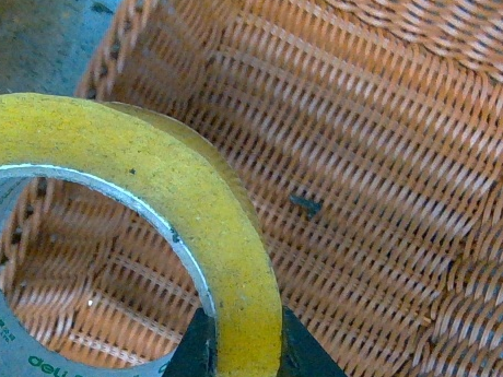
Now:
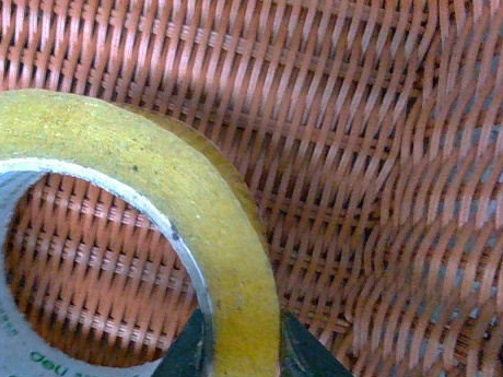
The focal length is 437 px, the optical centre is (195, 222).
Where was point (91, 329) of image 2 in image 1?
hidden
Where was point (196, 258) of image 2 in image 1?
moved
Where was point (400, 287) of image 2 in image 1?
[475, 299]
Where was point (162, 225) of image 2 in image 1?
moved
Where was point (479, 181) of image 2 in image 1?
out of view
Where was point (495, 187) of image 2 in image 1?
out of view
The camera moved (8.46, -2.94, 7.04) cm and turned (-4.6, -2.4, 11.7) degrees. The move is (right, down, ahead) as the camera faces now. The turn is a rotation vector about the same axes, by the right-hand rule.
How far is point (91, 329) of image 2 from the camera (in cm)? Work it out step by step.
In image 1: hidden, so can't triangulate
Depth by eye ≈ 16.0 cm
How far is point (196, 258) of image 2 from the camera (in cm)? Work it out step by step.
In image 1: it moved, so can't triangulate
Depth by eye ≈ 9.7 cm
